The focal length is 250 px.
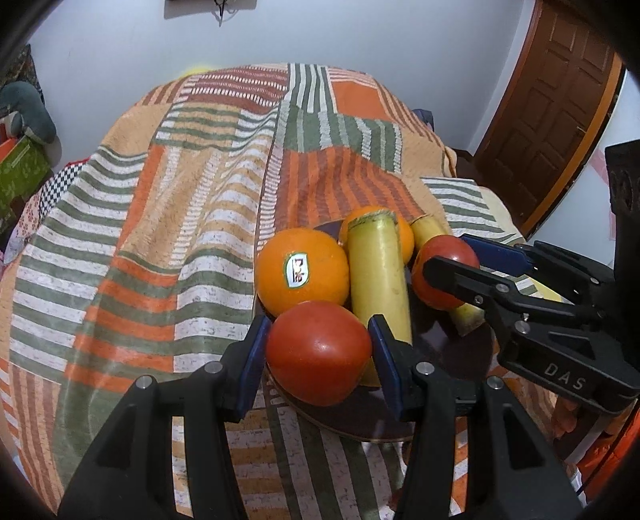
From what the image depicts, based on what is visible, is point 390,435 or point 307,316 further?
point 390,435

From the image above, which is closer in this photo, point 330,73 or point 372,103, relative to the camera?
point 372,103

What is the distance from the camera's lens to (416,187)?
0.300 metres

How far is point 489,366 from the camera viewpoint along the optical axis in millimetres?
142

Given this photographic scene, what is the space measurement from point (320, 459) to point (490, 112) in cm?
232.8

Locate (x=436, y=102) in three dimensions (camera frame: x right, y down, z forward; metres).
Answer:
(0.791, -1.068, 1.306)

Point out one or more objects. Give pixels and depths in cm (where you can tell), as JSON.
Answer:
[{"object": "dark plate", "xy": [360, 420], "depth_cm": 12.6}, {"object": "red tomato", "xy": [318, 352], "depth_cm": 8.7}, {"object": "wooden door", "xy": [548, 112]}]

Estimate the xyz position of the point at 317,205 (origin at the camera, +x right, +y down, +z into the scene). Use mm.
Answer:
(-4, -55, 252)

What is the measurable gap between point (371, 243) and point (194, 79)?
1.494 feet

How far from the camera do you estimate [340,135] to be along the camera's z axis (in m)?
0.334

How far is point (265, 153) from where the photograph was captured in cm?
26.2

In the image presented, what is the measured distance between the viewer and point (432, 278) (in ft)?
0.413

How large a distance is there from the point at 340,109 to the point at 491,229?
1.055 feet

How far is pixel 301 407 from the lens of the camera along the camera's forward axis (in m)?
0.127

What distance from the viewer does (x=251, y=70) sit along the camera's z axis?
389 mm

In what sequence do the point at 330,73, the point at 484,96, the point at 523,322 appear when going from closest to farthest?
the point at 523,322
the point at 330,73
the point at 484,96

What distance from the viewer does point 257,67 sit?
401 millimetres

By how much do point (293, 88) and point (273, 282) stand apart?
15.87 inches
